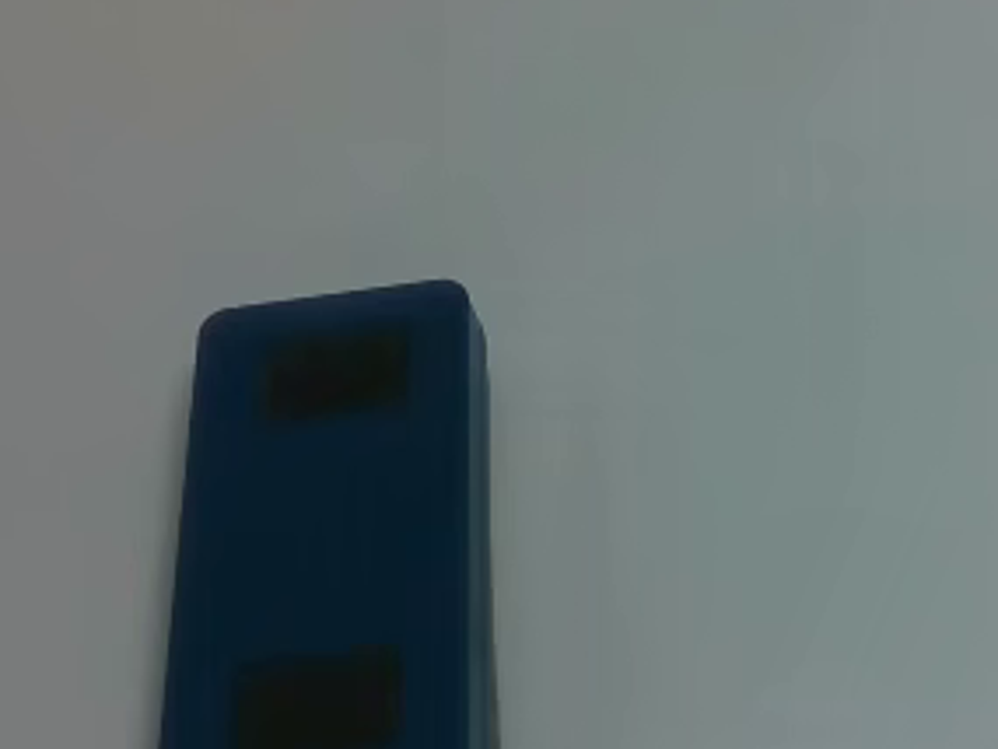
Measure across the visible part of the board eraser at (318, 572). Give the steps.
Actual size ≈ 5.6 cm
Endpoints: (175, 576), (487, 569)
Size in pixels = √((487 − 175)² + (576 − 569)²) = 312 px
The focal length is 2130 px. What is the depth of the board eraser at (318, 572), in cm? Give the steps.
Distance = focal length × actual size / size in pixels = 2130 × 5.6 / 312 = 38.2 cm
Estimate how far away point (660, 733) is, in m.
0.387
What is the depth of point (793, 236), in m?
0.454
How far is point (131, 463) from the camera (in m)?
0.433
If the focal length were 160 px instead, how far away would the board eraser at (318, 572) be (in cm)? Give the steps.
Distance = focal length × actual size / size in pixels = 160 × 5.6 / 312 = 2.9 cm
